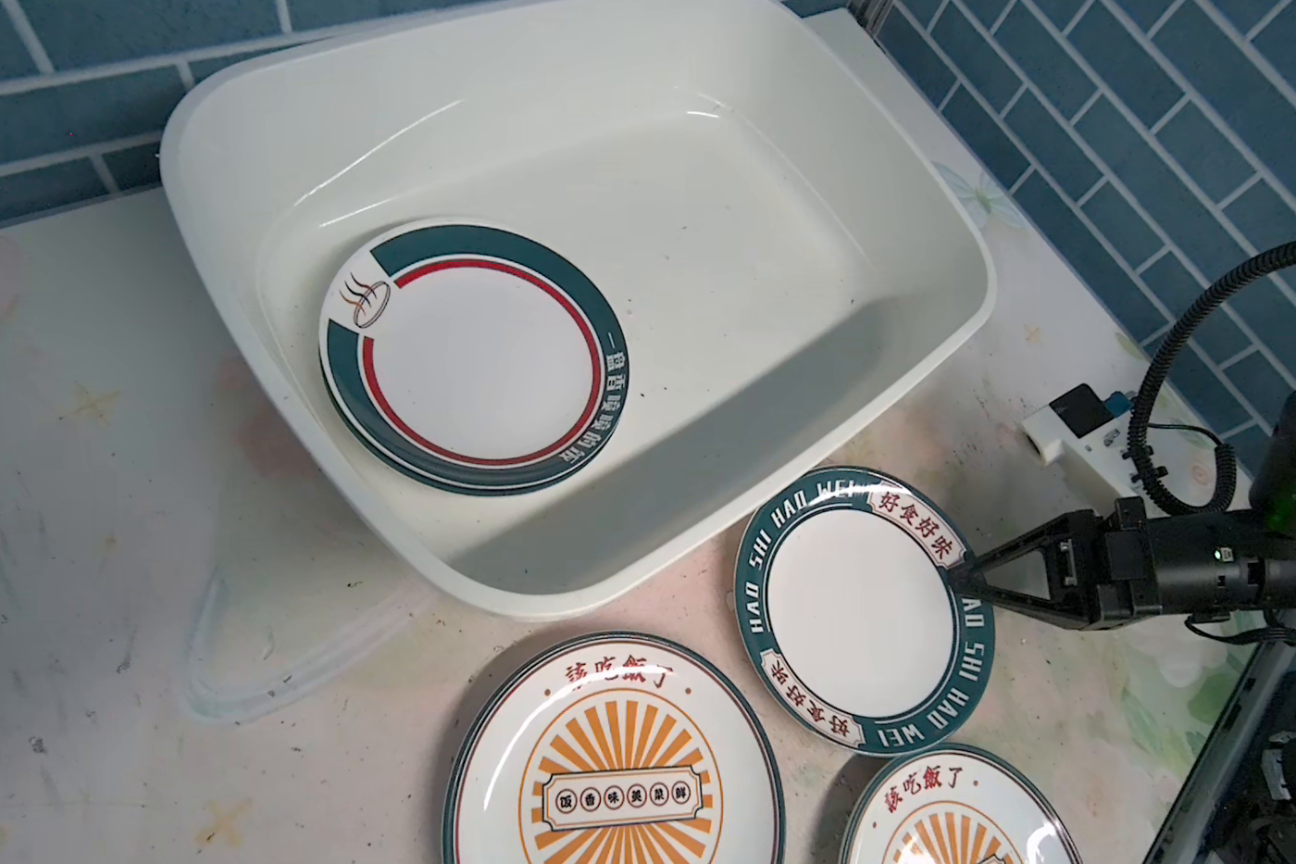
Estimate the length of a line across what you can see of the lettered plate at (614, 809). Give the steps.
Actual size ~ 17.9 cm
Edges: (443, 834), (782, 834)
Apparent size = 782 - 443 = 339 px
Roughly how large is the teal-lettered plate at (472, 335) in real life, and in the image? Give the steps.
Actual size ~ 17.2 cm
Edges: (321, 351), (628, 366)
Apparent size = sqrt((628 - 321)**2 + (366 - 351)**2) = 307 px
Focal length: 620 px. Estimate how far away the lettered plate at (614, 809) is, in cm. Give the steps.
Depth = focal length * actual size / apparent size = 620 * 17.9 / 339 = 32.7 cm
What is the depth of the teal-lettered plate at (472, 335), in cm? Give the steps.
Depth = focal length * actual size / apparent size = 620 * 17.2 / 307 = 34.7 cm
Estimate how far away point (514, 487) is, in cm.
34.4
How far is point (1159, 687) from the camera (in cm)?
48.3
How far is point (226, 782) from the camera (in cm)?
29.1
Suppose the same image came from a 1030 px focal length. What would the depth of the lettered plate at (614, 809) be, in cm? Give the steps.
Depth = focal length * actual size / apparent size = 1030 * 17.9 / 339 = 54.4 cm
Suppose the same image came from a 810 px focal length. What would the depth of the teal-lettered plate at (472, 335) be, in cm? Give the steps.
Depth = focal length * actual size / apparent size = 810 * 17.2 / 307 = 45.4 cm
